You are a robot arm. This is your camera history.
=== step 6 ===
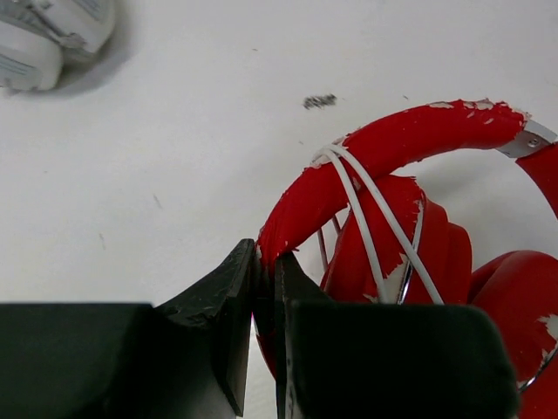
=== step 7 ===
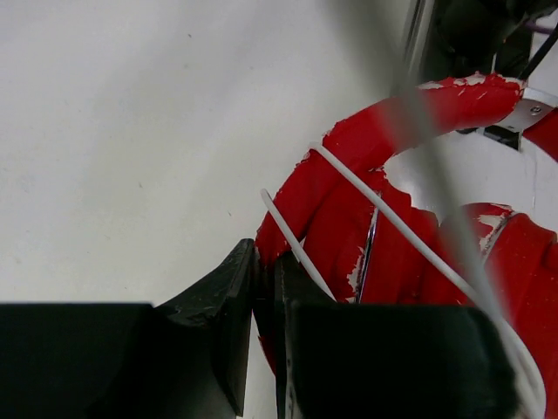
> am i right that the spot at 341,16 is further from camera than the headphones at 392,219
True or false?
True.
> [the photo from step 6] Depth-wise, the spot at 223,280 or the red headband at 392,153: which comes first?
spot at 223,280
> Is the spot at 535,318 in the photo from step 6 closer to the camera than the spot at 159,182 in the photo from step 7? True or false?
True.
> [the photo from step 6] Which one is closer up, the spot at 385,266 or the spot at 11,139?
spot at 385,266
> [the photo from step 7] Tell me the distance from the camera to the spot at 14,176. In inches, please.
11.0
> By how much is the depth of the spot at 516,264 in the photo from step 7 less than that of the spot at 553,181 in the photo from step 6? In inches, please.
1.2
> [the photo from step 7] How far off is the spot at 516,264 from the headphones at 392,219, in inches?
1.9
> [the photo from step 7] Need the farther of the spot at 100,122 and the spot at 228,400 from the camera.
spot at 100,122
